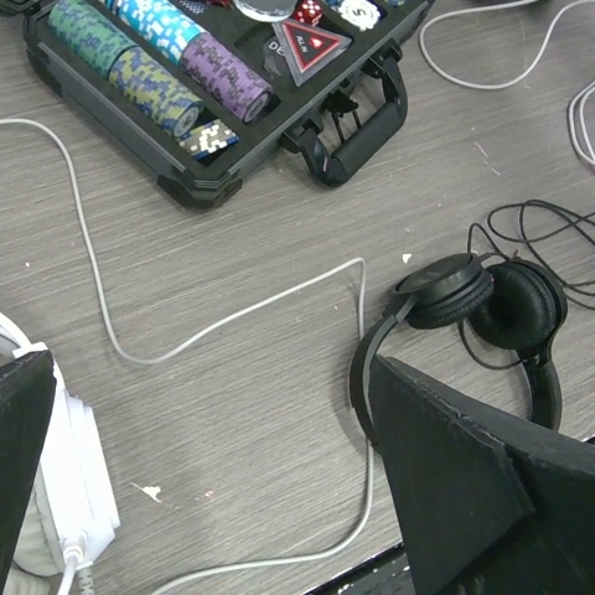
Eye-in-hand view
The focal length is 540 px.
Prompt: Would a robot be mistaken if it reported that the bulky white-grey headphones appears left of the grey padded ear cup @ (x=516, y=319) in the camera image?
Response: No.

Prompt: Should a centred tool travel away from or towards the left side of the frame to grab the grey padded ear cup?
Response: Away from.

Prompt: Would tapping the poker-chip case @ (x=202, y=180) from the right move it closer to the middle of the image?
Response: No.

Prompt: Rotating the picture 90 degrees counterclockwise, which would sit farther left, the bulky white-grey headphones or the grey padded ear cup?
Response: The grey padded ear cup.

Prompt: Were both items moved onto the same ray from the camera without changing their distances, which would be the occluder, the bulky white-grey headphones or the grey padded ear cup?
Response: The bulky white-grey headphones.

